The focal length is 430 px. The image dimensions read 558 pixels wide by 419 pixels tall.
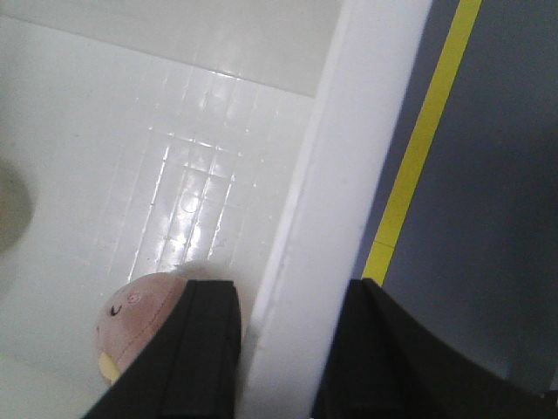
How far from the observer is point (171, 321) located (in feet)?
0.302

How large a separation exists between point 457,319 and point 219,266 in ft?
3.031

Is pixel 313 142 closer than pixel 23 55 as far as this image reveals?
Yes

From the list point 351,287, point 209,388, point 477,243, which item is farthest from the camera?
point 477,243

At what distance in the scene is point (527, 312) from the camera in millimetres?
1068

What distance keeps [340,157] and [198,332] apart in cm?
4.5

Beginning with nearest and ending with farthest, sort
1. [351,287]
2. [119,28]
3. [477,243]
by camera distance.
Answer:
[351,287] → [119,28] → [477,243]

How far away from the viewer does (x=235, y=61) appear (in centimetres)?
28.7

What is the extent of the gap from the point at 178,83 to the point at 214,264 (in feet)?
0.432

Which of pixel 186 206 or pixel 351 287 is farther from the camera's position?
pixel 186 206

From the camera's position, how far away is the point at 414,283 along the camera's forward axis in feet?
3.371

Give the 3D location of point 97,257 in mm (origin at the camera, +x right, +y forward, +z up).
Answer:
(-136, 325, -47)

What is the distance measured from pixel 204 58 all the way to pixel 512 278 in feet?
3.449

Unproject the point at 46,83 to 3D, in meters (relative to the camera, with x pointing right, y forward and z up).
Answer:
(-0.183, 0.343, 0.088)

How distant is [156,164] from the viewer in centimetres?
32.0

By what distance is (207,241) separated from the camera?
314 millimetres

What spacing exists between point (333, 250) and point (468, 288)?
1.075m

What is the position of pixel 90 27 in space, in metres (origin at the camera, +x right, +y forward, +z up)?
(-0.136, 0.314, 0.121)

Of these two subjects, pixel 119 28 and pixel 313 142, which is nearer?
pixel 313 142

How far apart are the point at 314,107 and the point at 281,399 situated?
0.056 metres

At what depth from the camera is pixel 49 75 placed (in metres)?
0.341

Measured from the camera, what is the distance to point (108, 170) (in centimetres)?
33.0

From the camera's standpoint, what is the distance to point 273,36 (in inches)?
9.35
